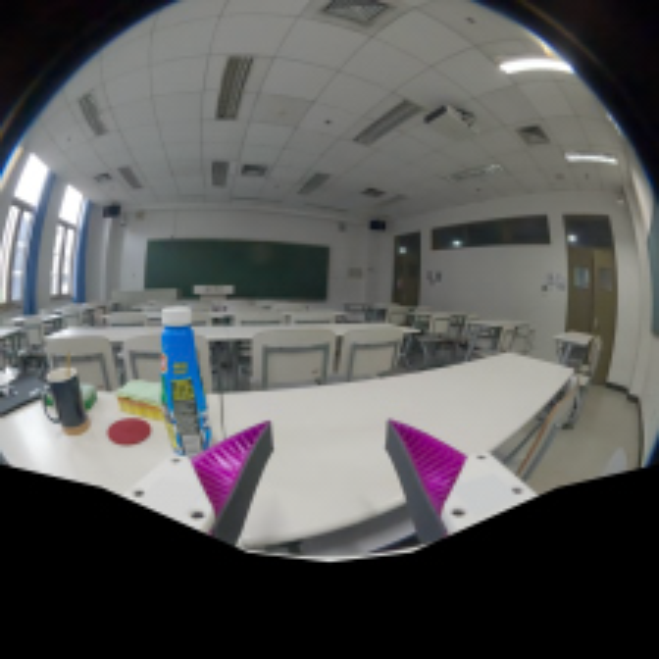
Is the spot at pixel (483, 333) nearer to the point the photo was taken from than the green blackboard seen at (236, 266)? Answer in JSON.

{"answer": true}

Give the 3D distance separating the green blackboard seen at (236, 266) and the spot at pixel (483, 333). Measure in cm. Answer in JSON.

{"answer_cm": 533}

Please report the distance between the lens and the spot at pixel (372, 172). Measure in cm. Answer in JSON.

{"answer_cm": 376}

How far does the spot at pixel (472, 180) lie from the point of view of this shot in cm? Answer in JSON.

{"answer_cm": 336}

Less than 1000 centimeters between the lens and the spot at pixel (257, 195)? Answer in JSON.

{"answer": true}

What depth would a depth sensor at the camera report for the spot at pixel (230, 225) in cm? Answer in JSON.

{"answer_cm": 557}

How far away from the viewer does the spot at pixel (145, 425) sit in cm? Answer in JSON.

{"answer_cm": 33}

